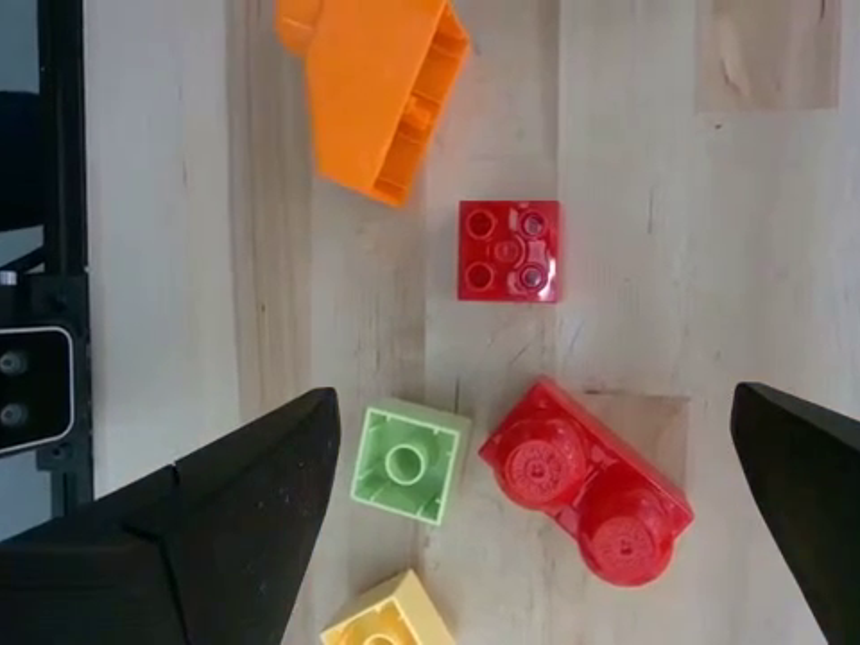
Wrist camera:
If the photo is cropped starting at the upper edge, would the orange block @ column 380, row 47 be removed before the red block @ column 507, row 230? -> yes
Which side of the gripper, right or left, faces away from the orange block @ column 380, row 47 in the camera image? -> right
Which of the gripper's sides, right or left, faces the orange block @ column 380, row 47 from the wrist camera's view? -> left
